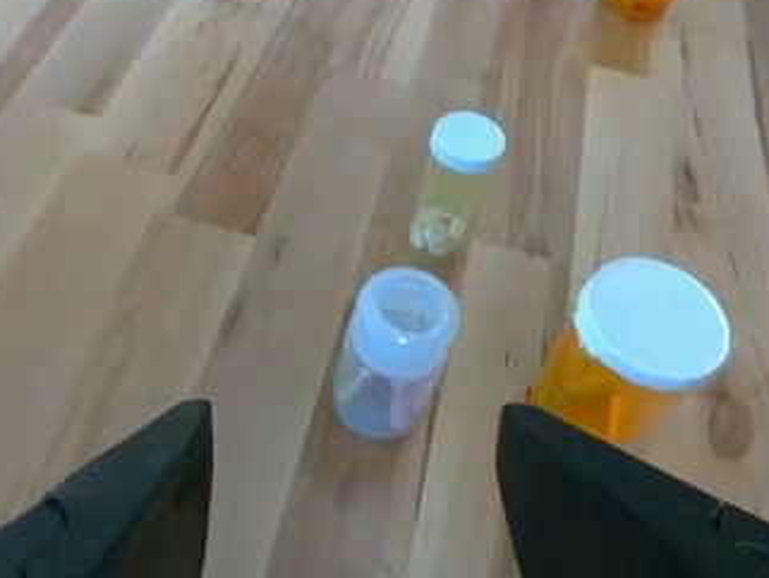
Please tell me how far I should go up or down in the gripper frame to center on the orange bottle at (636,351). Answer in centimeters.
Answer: 3.5 cm down
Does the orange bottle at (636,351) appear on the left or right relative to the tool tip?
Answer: right
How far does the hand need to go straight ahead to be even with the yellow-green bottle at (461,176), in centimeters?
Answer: approx. 18.9 cm
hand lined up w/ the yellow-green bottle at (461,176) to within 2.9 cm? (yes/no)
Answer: no
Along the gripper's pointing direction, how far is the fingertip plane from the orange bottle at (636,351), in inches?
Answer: approx. 4.5 in
